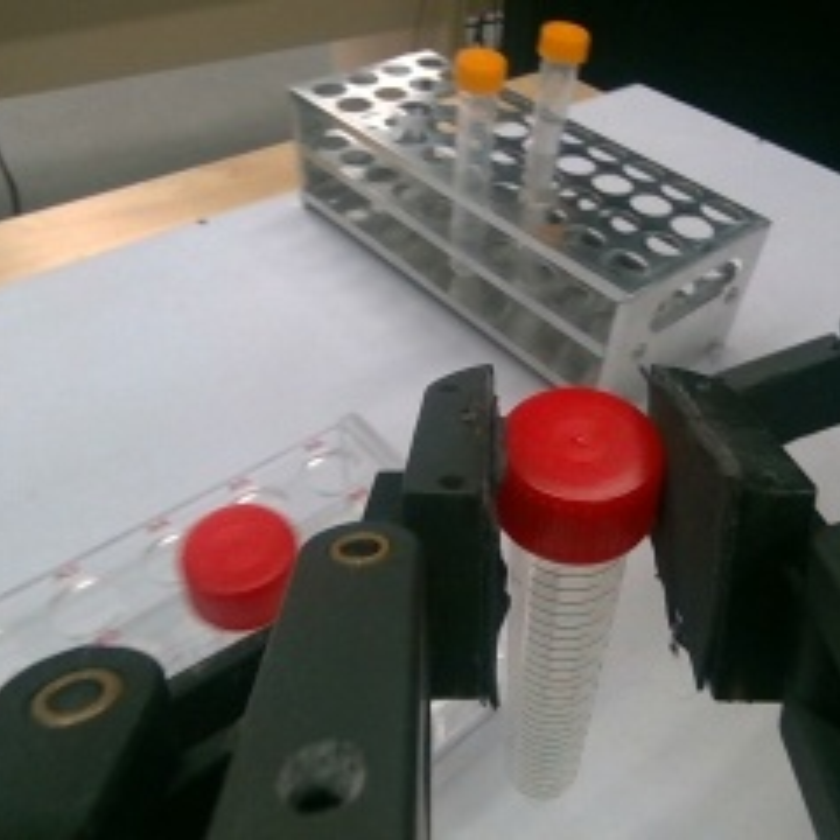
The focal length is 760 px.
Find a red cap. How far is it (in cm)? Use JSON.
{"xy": [582, 470], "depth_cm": 9.5}
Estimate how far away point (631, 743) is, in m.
0.240
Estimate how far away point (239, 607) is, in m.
0.128
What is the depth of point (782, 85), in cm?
113.6
